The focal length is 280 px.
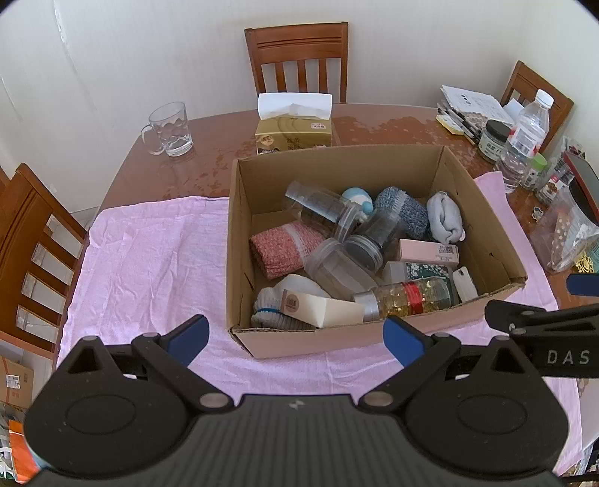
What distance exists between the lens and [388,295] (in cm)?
23.5

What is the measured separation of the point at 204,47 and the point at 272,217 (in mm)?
903

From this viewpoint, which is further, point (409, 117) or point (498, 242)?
point (409, 117)

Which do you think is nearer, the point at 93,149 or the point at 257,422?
the point at 257,422

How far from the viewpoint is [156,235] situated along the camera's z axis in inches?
15.37

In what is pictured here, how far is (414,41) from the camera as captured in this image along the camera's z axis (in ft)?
2.72

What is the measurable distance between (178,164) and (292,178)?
0.28 m

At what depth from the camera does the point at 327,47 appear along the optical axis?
835 millimetres

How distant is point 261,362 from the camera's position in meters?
0.29

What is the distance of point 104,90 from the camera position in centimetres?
84.8

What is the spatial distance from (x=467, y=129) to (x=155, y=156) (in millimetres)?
718

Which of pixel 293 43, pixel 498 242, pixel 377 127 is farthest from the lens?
pixel 293 43

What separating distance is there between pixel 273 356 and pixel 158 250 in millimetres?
231

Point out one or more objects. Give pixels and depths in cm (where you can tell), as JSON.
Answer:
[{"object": "pink cloth", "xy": [149, 255], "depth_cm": 37.0}, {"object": "tissue box", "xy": [294, 133], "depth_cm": 43.7}, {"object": "open box", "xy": [486, 239], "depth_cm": 27.5}, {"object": "red knitted roll", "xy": [279, 245], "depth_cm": 32.9}, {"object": "glass mug", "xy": [170, 129]}]

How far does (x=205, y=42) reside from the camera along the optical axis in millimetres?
796

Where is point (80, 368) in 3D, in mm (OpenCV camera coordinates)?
(-72, 39, 66)

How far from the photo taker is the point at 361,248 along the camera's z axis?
30.7cm

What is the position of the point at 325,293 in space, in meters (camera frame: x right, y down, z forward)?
(0.032, 0.045, 0.305)
